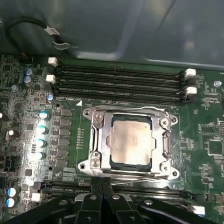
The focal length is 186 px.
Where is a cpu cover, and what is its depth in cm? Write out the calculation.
Location: (100, 135)
Edge pixels: (128, 181), (130, 107)
Apparent size = √((130 − 128)² + (181 − 107)²) = 74 px
True size ≈ 7.5 cm
Distance = focal length × true size / apparent size = 186 × 7.5 / 74 = 18.9 cm
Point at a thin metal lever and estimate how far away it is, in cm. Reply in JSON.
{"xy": [152, 178], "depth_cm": 18.4}
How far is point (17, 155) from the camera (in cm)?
18.8
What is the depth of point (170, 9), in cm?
13.7
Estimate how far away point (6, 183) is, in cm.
18.2
